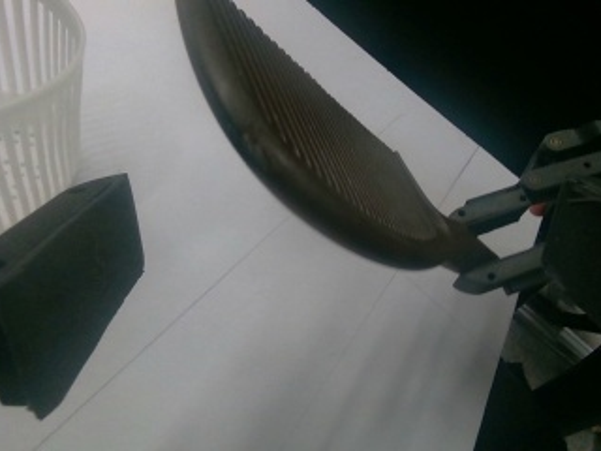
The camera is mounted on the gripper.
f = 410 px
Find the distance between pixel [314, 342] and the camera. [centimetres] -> 26.4 cm
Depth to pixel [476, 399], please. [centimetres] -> 29.0 cm
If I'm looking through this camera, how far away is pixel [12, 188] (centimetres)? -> 19.9 cm
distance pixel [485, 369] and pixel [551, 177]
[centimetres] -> 19.1 cm
